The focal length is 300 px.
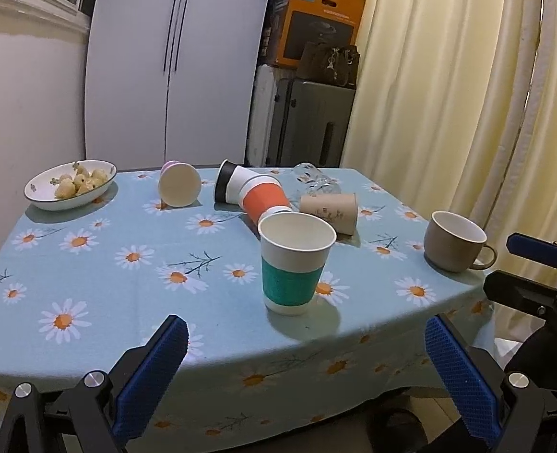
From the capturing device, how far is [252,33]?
1.458 metres

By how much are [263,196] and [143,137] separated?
143.8 cm

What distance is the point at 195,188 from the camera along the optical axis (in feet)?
1.612

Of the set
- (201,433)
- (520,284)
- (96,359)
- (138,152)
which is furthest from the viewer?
(138,152)

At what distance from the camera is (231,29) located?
1.404 meters

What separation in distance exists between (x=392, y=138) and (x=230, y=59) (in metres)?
1.016

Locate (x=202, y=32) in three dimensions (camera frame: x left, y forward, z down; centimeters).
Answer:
(45.1, 136.0, -107.5)

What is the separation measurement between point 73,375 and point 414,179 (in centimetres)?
130.1

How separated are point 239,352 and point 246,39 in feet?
5.611

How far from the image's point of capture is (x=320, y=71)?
1266 mm

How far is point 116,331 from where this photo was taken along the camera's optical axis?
0.251 metres

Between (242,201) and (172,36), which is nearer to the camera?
(242,201)

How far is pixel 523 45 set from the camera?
22.02 inches

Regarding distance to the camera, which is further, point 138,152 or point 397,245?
point 138,152

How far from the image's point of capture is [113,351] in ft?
0.753

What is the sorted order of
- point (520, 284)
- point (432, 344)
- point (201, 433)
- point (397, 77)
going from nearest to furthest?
1. point (432, 344)
2. point (520, 284)
3. point (201, 433)
4. point (397, 77)

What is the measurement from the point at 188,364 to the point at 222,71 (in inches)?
65.19

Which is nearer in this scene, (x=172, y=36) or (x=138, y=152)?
(x=172, y=36)

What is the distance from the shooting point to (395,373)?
0.415 meters

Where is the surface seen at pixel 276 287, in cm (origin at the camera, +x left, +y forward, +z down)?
(0.2, 28.8, 6.0)

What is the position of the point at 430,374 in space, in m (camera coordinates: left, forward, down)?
(-0.278, 0.452, 0.278)

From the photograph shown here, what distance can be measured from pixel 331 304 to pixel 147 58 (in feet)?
5.348

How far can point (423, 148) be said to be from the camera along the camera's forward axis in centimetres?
111.2
